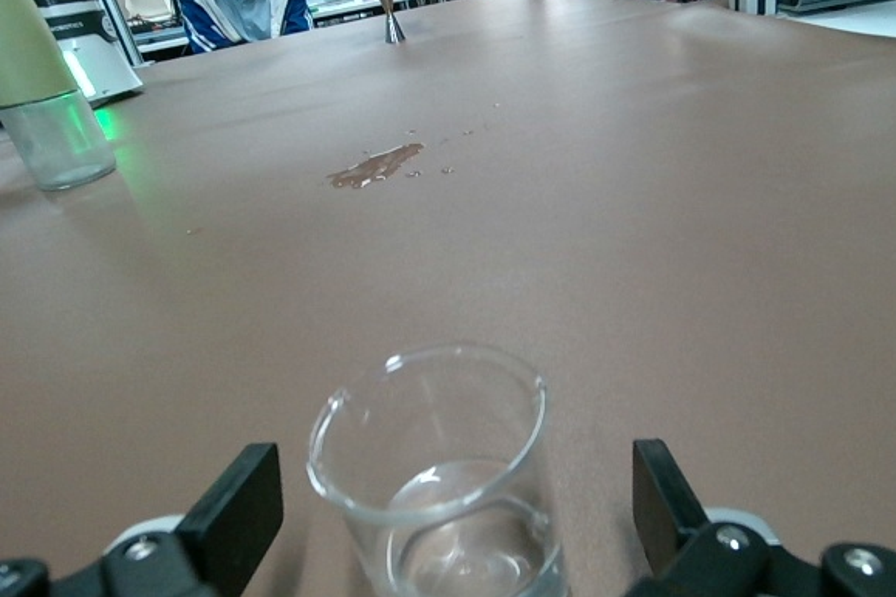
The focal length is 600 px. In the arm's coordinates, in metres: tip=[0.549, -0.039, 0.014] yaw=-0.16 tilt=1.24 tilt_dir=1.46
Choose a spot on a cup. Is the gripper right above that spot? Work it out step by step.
Cup: pixel (427, 447)
Going straight down, the gripper lands at: (469, 486)
Offset right in the picture ≈ -0.015 m
Offset up in the picture ≈ 0.025 m
Picture right, in the arm's axes = (cos(yaw), sin(yaw)) = (cos(-0.16), sin(-0.16)) = (0.987, -0.159)
Picture up, in the arm's axes = (-sin(yaw), cos(yaw)) = (0.159, 0.987)
Move = offset right * picture right + offset up * picture up = -0.015 * (0.987, -0.159) + 0.025 * (0.159, 0.987) = (-0.011, 0.027) m
Target = tip + move = (0.549, -0.039) + (-0.011, 0.027) = (0.538, -0.012) m
Length of the move = sqrt((-0.011)^2 + 0.027^2) = 0.029 m
Lined up (within 0.02 m)? 0.029 >= 0.02, so no
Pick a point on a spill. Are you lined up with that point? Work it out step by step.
Spill: pixel (379, 166)
Going straight down, the gripper lands at: (469, 486)
Offset right in the picture ≈ -0.082 m
Offset up in the picture ≈ 0.326 m
Picture right, in the arm's axes = (cos(yaw), sin(yaw)) = (cos(-0.16), sin(-0.16)) = (0.987, -0.159)
Picture up, in the arm's axes = (-sin(yaw), cos(yaw)) = (0.159, 0.987)
Move = offset right * picture right + offset up * picture up = -0.082 * (0.987, -0.159) + 0.326 * (0.159, 0.987) = (-0.029, 0.335) m
Target = tip + move = (0.549, -0.039) + (-0.029, 0.335) = (0.520, 0.296) m
Length of the move = sqrt((-0.029)^2 + 0.335^2) = 0.336 m
Lined up (within 0.02 m)? 0.336 >= 0.02, so no
